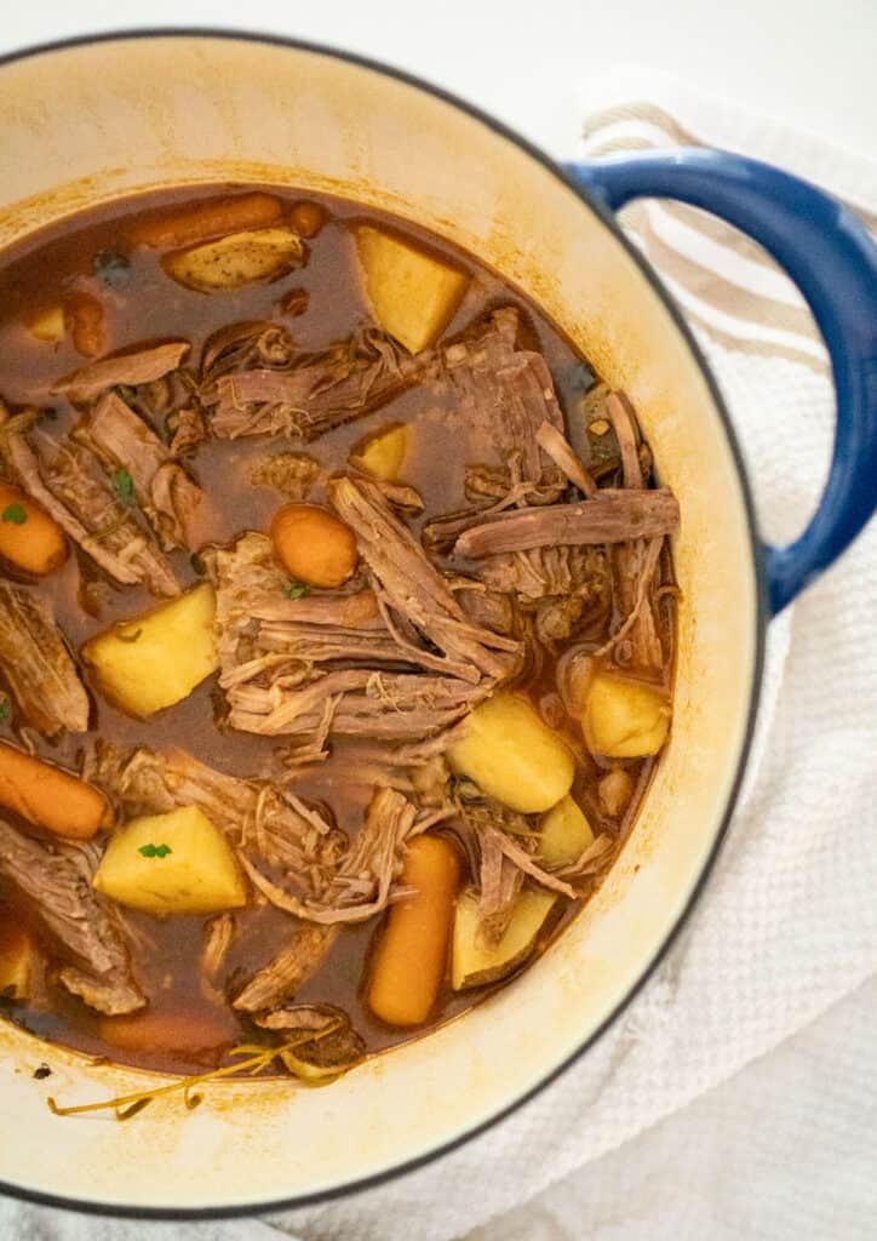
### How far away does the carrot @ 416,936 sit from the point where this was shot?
43.4cm

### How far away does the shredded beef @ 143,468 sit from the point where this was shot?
42.1cm

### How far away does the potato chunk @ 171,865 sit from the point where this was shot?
43.0cm

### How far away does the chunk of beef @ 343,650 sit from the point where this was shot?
43.1cm

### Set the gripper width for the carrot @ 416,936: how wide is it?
1.6cm

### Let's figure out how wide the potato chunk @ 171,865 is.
2.6cm

